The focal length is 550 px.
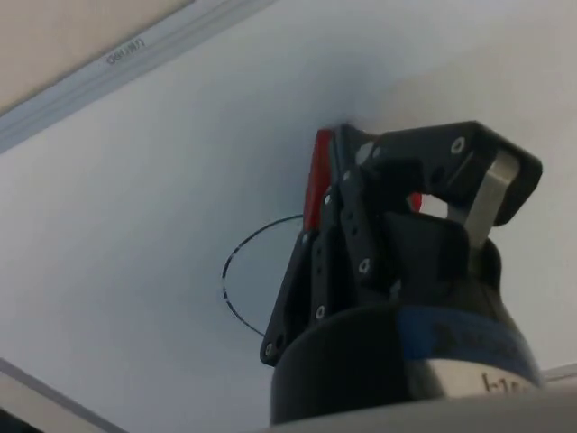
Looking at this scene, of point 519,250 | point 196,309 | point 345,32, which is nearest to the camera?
point 345,32

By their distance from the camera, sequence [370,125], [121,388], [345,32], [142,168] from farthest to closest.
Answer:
[121,388] → [142,168] → [370,125] → [345,32]

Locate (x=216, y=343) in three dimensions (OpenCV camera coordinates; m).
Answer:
(-0.058, 0.093, 0.434)

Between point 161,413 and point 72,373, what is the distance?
9.6 cm

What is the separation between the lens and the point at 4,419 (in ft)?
1.86

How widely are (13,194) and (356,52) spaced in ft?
0.73

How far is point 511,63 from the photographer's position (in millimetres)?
257

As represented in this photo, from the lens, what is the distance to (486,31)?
247 millimetres

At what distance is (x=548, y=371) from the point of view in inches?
17.29

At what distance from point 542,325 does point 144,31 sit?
0.33 metres

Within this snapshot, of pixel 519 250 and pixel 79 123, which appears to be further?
pixel 519 250

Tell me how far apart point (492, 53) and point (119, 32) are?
0.17 metres

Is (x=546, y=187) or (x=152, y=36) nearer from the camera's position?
(x=152, y=36)

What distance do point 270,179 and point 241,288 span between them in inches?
4.02

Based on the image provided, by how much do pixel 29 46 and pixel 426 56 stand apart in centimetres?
19.0

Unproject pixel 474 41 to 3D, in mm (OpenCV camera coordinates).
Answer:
(84, -83, 250)

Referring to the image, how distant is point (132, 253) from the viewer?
0.36 meters

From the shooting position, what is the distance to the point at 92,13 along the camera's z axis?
0.834ft

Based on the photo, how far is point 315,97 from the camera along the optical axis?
275mm

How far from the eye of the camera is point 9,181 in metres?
0.33

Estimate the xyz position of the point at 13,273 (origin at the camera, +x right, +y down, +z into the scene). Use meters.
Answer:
(-0.195, 0.033, 0.389)

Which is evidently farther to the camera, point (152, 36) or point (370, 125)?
point (370, 125)

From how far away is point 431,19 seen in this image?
0.24 m
